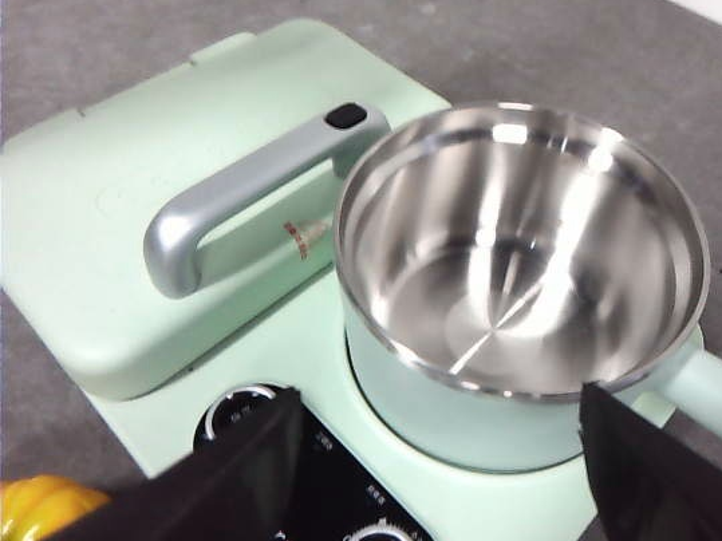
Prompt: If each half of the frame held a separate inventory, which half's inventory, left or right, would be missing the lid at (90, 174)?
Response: Right

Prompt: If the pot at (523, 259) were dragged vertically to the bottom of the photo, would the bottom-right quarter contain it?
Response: Yes

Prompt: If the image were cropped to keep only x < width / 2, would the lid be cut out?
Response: No

